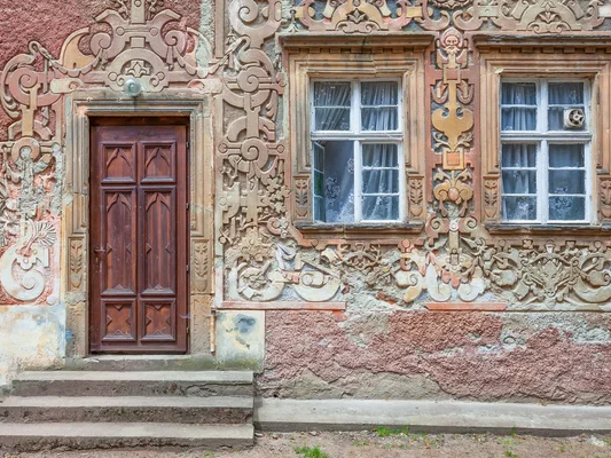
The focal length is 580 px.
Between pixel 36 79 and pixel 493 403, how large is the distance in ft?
17.5

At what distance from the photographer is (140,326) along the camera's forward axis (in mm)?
5634

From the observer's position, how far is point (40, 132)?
5.53 meters

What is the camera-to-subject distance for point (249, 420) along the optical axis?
4906mm

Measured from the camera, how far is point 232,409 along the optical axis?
489 centimetres

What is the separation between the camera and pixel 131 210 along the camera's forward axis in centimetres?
565

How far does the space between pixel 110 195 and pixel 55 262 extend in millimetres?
829

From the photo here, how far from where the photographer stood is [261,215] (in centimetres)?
554

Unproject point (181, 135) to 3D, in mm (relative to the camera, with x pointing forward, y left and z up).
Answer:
(5681, 1223, 922)

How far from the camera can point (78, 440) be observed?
459cm

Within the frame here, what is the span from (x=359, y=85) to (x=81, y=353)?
3.74m

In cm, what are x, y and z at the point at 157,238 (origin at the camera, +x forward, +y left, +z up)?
(566, 145, -10)

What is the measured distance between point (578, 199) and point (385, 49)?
2.38 metres

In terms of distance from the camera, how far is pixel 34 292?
5504mm

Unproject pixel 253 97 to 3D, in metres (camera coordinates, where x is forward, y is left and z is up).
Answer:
(5.57, 0.50, 1.27)

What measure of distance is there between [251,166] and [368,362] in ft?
7.13

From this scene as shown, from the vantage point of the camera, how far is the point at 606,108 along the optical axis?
18.2 ft

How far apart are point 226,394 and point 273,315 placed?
2.77 ft
